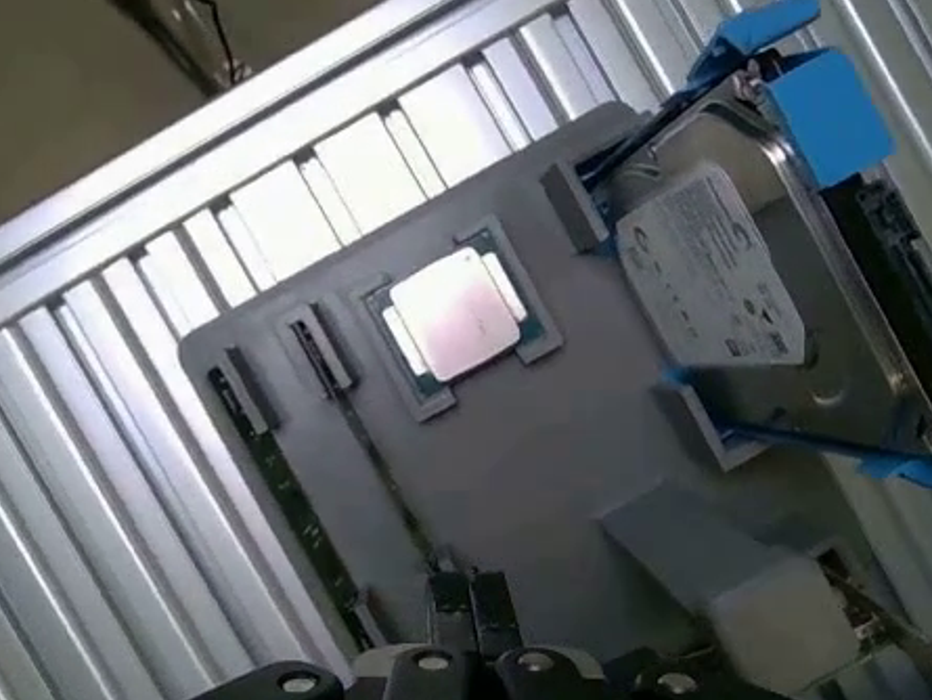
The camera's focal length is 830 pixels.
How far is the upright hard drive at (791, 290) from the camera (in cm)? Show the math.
Physical size ≈ 9.7 cm
Edges: (693, 106), (876, 448)
Apparent size = √((876 - 693)² + (448 - 106)²) = 388 px
Depth = focal length × physical size / apparent size = 830 × 9.7 / 388 = 20.7 cm
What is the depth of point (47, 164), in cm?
114.8
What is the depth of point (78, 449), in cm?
34.3
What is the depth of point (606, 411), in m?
0.327
